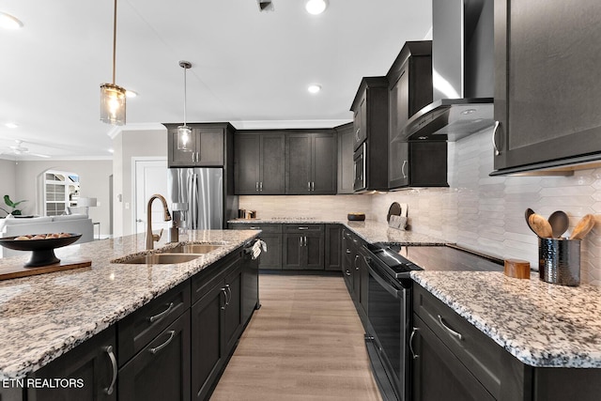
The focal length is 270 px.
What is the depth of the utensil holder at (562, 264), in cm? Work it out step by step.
Edges: (562, 237), (562, 285)
Real span: about 19.8 cm
Apparent span = 285 - 237 = 48 px
Distance from the camera = focal length * real span / apparent span = 270 * 19.8 / 48 = 111.4 cm
